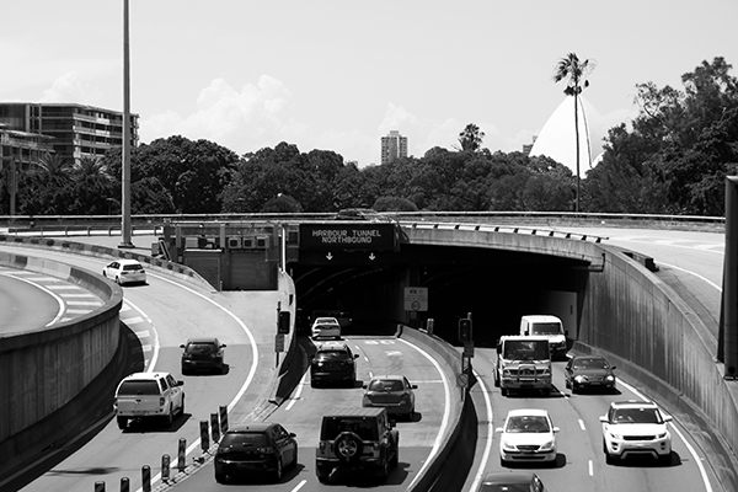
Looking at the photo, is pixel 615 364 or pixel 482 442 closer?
pixel 482 442

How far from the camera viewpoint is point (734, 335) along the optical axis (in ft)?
112

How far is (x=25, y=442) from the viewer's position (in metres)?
32.0

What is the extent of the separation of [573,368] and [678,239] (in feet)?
85.5

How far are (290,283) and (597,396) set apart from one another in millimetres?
27743

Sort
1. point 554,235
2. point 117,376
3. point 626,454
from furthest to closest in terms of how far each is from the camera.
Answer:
point 554,235
point 117,376
point 626,454

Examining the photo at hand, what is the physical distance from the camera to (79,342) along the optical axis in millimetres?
39656

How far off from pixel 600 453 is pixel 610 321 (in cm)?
2205

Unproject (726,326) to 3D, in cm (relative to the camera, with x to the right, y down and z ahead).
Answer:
(1076, 243, 3412)

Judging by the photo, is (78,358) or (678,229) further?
(678,229)

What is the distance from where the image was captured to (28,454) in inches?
1252

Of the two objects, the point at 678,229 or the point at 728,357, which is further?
the point at 678,229

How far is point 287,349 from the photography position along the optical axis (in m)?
51.5

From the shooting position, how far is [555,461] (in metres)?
33.5

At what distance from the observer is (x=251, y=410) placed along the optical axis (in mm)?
41500

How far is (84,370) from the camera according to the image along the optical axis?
40.6 metres

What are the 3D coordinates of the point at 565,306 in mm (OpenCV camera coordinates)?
(11783, 3657, 68062)

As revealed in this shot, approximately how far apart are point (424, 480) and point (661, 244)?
1792 inches

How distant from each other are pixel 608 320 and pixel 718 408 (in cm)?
2207

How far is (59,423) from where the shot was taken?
118 feet

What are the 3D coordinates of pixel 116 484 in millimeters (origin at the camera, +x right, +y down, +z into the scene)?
(-6368, 5996, 28547)

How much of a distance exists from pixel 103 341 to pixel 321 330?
84.6 ft

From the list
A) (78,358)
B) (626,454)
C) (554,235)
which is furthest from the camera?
(554,235)
